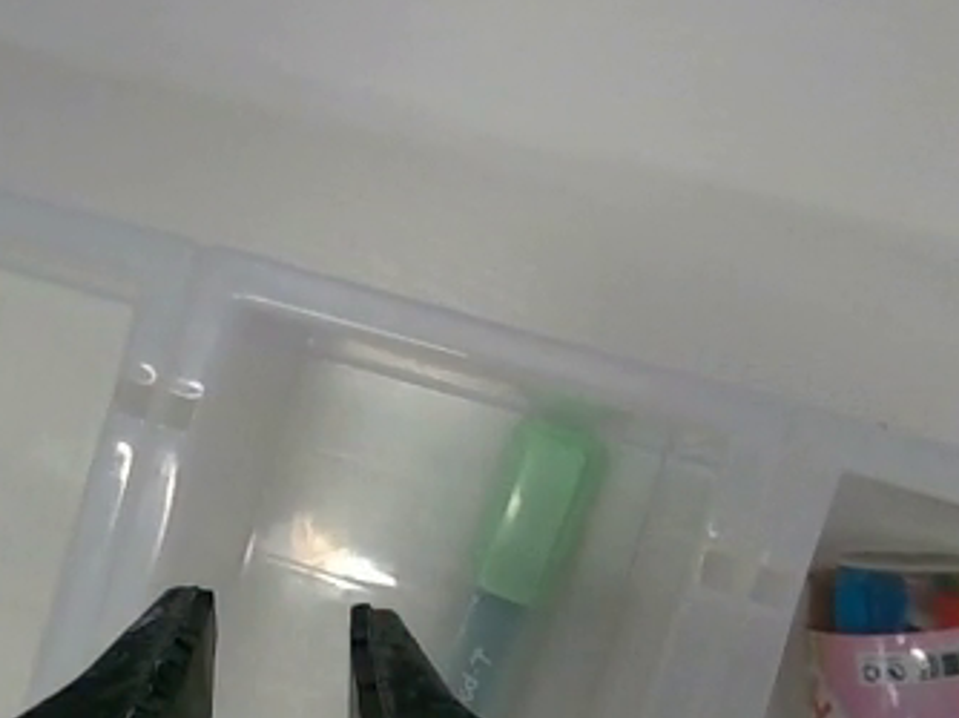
distance, fingertips to the green-capped highlighter located at (549, 472): 6 inches
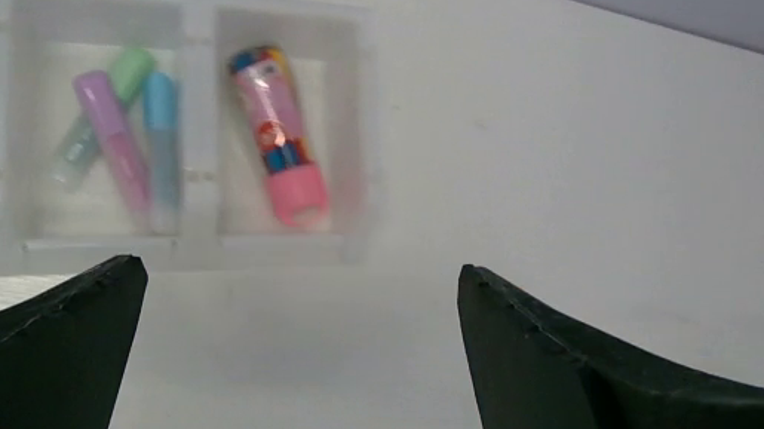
distance, fingertips to the green highlighter located at (77, 150): 12 inches
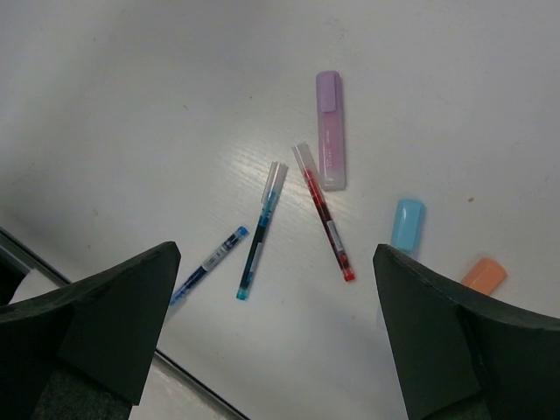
distance, fingertips to the red pen located at (302, 152): 8 inches
